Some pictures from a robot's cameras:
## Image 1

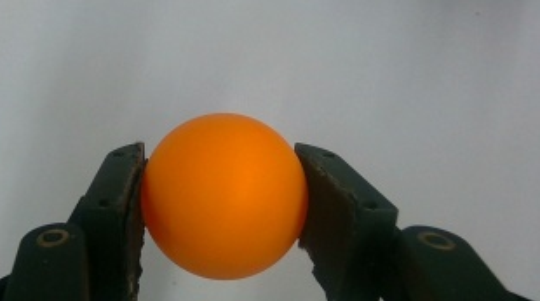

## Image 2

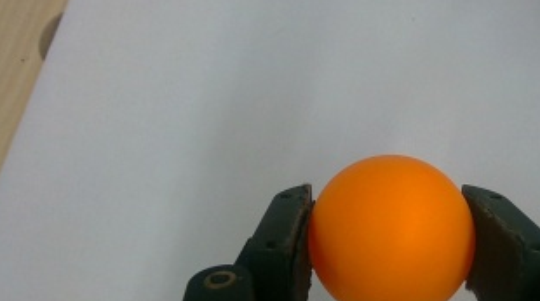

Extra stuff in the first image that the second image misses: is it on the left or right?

Right.

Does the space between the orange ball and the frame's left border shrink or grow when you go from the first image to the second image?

Grow.

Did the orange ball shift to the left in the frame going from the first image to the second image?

No.

